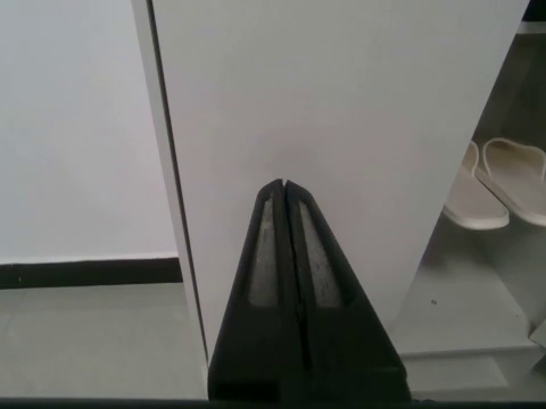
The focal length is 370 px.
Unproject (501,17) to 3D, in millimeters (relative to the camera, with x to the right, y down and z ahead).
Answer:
(132, -108, 223)

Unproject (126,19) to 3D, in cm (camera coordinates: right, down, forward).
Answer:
(-17.0, -21.5, 42.6)

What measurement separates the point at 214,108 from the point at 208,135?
1.9 cm

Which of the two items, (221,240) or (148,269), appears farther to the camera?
(148,269)

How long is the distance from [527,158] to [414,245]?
0.707 ft

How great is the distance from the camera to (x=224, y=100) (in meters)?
0.231

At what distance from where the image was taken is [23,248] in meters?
0.625

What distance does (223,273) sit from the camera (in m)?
0.330

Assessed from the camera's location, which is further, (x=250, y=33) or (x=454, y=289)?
(x=454, y=289)

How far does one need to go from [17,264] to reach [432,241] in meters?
0.720

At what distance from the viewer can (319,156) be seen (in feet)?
0.875

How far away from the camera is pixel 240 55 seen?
0.216 metres

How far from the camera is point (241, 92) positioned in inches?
9.05

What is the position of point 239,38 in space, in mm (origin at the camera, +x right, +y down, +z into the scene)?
(-19, -94, 210)

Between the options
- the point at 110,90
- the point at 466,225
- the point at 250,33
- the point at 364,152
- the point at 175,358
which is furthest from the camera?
the point at 175,358

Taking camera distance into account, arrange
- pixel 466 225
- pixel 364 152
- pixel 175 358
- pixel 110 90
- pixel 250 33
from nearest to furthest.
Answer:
pixel 250 33 → pixel 364 152 → pixel 466 225 → pixel 110 90 → pixel 175 358

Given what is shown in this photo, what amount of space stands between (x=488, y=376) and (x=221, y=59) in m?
0.619

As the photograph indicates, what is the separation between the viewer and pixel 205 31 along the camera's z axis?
20.5 centimetres

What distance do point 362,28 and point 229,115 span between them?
0.092 metres

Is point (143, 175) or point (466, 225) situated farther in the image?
point (143, 175)

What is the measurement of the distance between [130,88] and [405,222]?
373mm

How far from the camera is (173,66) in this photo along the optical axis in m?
0.214

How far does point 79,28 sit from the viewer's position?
42.8cm
